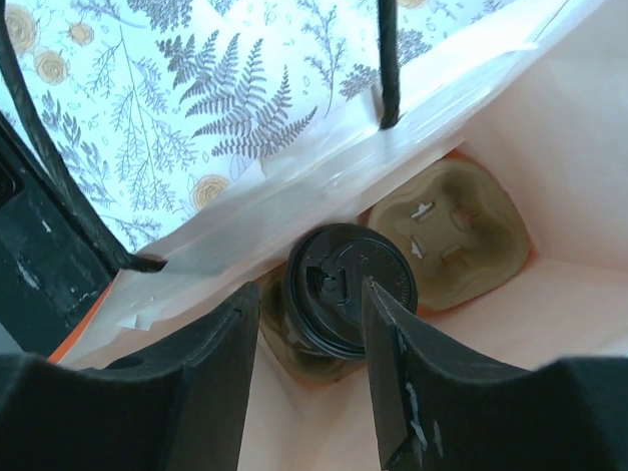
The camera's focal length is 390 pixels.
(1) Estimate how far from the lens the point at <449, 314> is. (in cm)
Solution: Looks like 31.1 cm.
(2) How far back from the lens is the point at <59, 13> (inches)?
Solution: It's about 12.9 in away.
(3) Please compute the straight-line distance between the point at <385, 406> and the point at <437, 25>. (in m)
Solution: Approximately 0.322 m.
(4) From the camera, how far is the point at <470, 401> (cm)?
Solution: 4.8 cm from the camera.
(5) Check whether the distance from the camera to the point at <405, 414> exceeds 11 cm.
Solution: no
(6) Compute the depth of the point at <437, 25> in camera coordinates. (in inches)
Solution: 12.8 in.
